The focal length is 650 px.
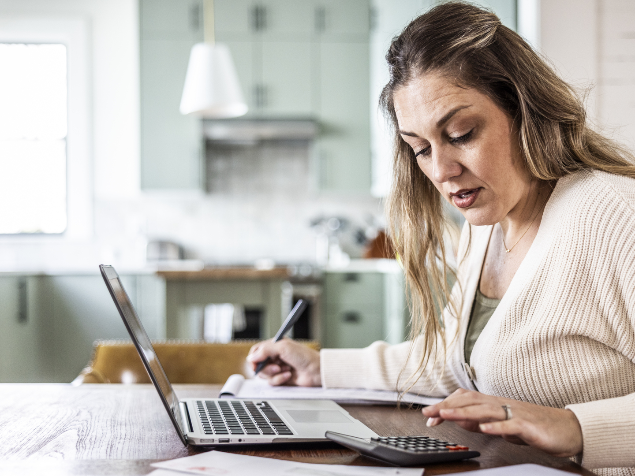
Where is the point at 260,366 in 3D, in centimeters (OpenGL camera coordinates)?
(-11, -25, -127)

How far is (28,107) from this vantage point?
5051 mm

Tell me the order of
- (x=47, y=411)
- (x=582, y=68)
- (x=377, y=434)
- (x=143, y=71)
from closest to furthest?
(x=377, y=434) < (x=47, y=411) < (x=582, y=68) < (x=143, y=71)

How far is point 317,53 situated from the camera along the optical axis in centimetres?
482

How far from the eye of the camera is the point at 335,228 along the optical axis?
4916 millimetres

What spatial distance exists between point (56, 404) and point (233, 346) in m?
0.58

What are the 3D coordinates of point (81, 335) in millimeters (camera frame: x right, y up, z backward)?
(-1612, -667, -4460)

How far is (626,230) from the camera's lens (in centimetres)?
88

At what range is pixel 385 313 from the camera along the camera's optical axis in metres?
4.38

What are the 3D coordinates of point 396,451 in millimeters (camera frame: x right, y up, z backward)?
(86, -233, -704)

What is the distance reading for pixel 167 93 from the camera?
4.72 meters

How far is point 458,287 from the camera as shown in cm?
130

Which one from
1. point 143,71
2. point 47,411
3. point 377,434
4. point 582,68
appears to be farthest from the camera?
point 143,71

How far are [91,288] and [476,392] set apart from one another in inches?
160

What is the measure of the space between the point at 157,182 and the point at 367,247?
1632 mm

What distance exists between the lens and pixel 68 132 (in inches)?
198

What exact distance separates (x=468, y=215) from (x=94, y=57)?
4.62 metres

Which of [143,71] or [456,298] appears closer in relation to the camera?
[456,298]

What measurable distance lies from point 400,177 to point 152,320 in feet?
11.4

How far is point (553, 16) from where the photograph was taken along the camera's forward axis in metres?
2.46

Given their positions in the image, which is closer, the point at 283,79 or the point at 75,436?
the point at 75,436

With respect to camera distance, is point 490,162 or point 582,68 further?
point 582,68

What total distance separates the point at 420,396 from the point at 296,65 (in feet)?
13.0
